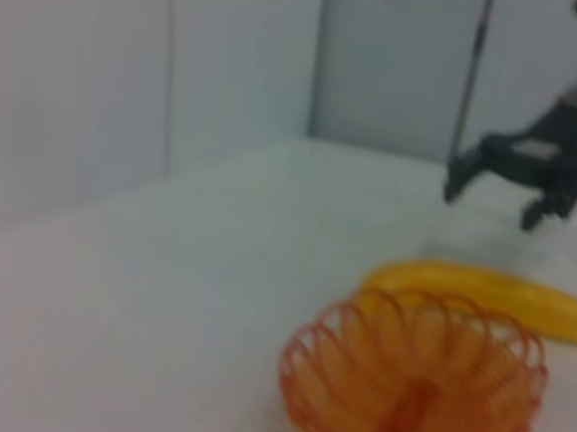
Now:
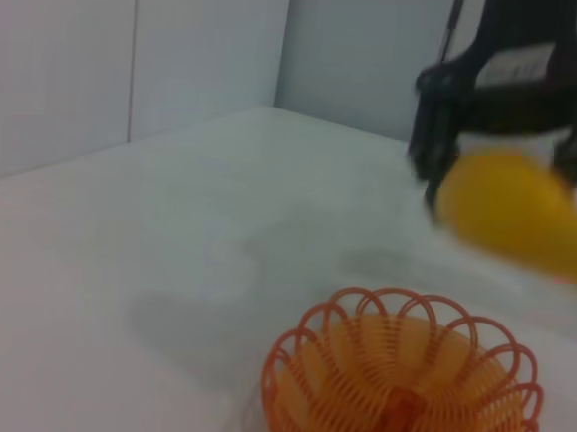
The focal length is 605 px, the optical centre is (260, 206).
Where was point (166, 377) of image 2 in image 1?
[200, 375]
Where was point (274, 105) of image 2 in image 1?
[308, 131]
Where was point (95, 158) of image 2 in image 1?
[136, 189]
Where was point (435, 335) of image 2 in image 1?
[450, 330]
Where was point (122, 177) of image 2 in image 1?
[161, 204]
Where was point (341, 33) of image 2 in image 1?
[366, 59]
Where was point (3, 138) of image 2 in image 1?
[53, 174]
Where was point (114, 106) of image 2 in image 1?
[152, 139]
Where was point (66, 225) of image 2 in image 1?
[110, 248]
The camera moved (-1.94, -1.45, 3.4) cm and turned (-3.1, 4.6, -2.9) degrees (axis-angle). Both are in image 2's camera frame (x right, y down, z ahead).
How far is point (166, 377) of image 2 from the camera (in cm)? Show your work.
In image 1: (200, 375)
Lens distortion: small
With the camera's turn undone = (200, 375) rotated by (3.1, -4.6, 2.9) degrees = (144, 338)
Disparity in y = 338 − 377 = -39 px
Pixels from centre = 338 − 206 = 132 px
Depth = (focal length × move down − pixels from centre × move ahead) ÷ disparity = (605 × (-1.45) − 132 × 3.4) ÷ (-39) = (-877.25 − 448.8) ÷ (-39) = -1326.05 ÷ (-39) = 34.0 cm
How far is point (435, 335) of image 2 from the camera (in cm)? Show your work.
In image 1: (450, 330)
Lens distortion: small
With the camera's turn undone = (450, 330) rotated by (3.1, -4.6, 2.9) degrees = (391, 302)
Disparity in x = 391 − 435 = -44 px
Pixels from centre = 391 − 260 = 131 px
Depth = (focal length × move right − pixels from centre × move ahead) ÷ disparity = (605 × (-1.94) − 131 × 3.4) ÷ (-44) = (-1173.7 − 445.4) ÷ (-44) = -1619.1 ÷ (-44) = 36.8 cm
